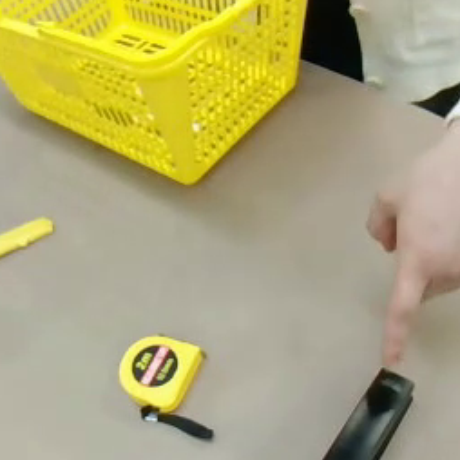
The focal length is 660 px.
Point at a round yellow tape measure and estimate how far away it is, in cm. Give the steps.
Location: (158, 366)
Endpoints: (158, 335), (168, 425)
Size in the image = sqrt((168 - 158)^2 + (425 - 335)^2) = 91 px
Real size: about 7.5 cm
Distance from the camera = focal length * real size / size in the image = 660 * 7.5 / 91 = 54.4 cm
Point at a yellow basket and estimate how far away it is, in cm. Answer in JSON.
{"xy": [138, 19], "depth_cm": 78.9}
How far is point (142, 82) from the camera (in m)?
0.505
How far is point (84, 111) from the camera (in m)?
0.644
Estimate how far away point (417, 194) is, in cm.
41.4
